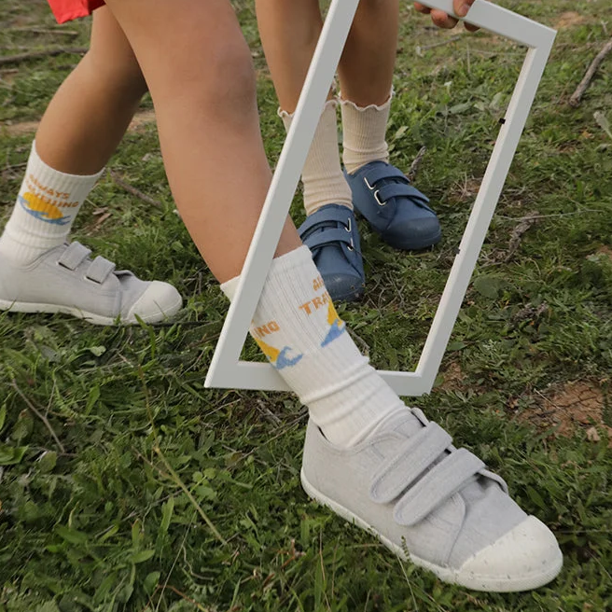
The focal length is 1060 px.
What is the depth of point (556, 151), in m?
1.354
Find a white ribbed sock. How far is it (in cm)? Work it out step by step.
Position in the image: (318, 351)
Edge pixels: (270, 271), (368, 435)
Apparent span = sqrt((368 - 270)**2 + (435 - 271)**2) = 191 px
Physical span ~ 14.3 cm
Depth = focal length * physical span / apparent span = 1060 * 14.3 / 191 = 79.4 cm
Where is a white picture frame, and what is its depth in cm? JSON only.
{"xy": [302, 139], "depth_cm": 75.0}
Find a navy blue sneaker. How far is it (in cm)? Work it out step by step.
Position in the image: (336, 250)
Edge pixels: (323, 206), (351, 300)
Apparent span = sqrt((351 - 323)**2 + (300 - 206)**2) = 98 px
Physical span ~ 10.2 cm
Depth = focal length * physical span / apparent span = 1060 * 10.2 / 98 = 110.3 cm
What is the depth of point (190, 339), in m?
1.059
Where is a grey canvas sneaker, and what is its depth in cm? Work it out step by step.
Position in the image: (432, 505)
Edge pixels: (307, 436), (557, 574)
Apparent span = sqrt((557 - 307)**2 + (574 - 436)**2) = 286 px
Physical span ~ 21.1 cm
Depth = focal length * physical span / apparent span = 1060 * 21.1 / 286 = 78.2 cm
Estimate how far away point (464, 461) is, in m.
0.787
